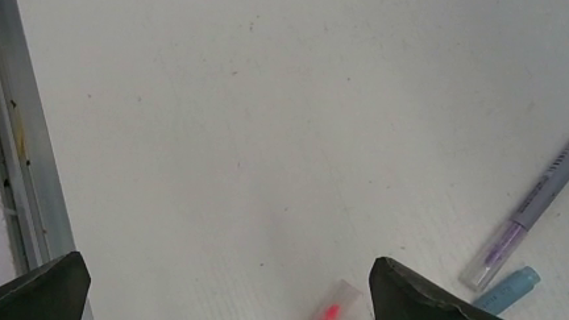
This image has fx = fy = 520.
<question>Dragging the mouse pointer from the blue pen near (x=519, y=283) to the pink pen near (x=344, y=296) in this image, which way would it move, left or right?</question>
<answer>Left.</answer>
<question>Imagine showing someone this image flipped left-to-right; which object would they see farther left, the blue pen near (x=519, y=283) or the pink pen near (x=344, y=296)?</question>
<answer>The blue pen.</answer>
